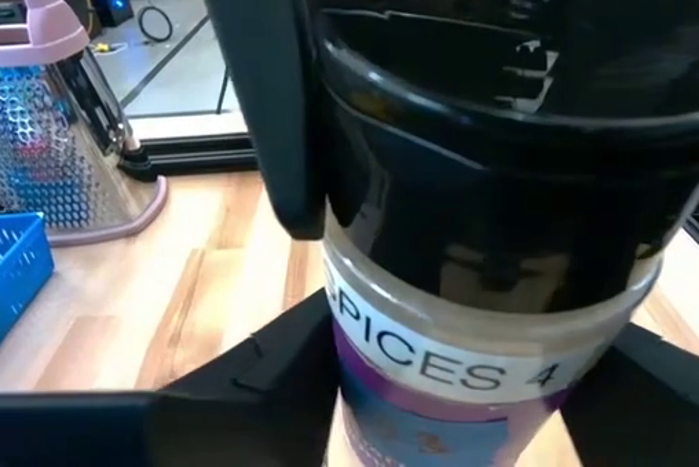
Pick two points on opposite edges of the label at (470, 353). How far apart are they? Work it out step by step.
Actual span ≈ 3.9 cm
Edge pixels: (333, 313), (570, 383)
Span in pixels = √((570 - 333)² + (383 - 313)²) = 247 px
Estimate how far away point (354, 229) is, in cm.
6.0
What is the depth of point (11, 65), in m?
0.37
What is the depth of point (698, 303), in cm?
38.1
